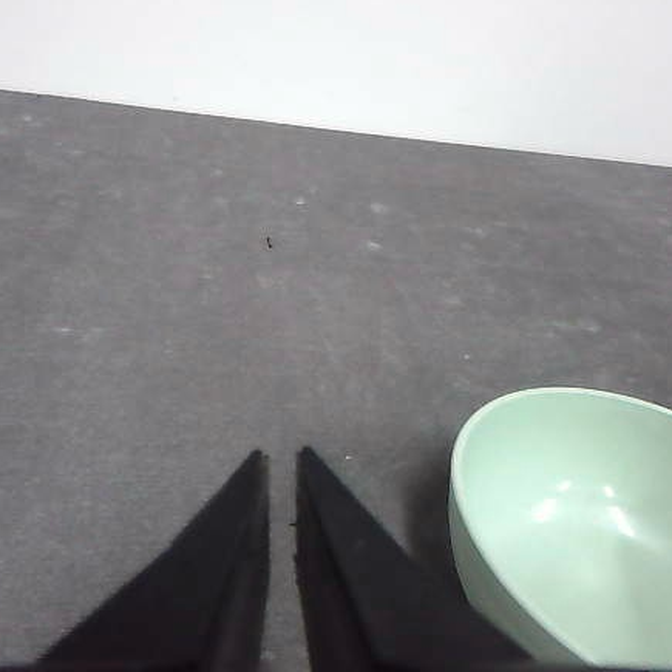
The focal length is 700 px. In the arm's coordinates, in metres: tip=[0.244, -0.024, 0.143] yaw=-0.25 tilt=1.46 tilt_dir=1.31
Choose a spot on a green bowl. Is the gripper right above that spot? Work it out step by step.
Green bowl: at (620, 526)
Where the gripper would land: below the image
Offset right in the image ≈ 0.152 m
Offset up in the image ≈ 0.120 m
Image right, in the arm's axes = (cos(yaw), sin(yaw)) = (cos(-0.25), sin(-0.25)) = (0.969, -0.247)
Image up, in the arm's axes = (-sin(yaw), cos(yaw)) = (0.247, 0.969)
Move = offset right × image right + offset up × image up = 0.152 × (0.969, -0.247) + 0.120 × (0.247, 0.969) = (0.177, 0.079) m
Target = tip + move = (0.244, -0.024) + (0.177, 0.079) = (0.421, 0.055) m
Distance to move = √(0.177² + 0.079²) = 0.194 m
Lined up (within 0.02 m)? 0.194 ≥ 0.02, so no
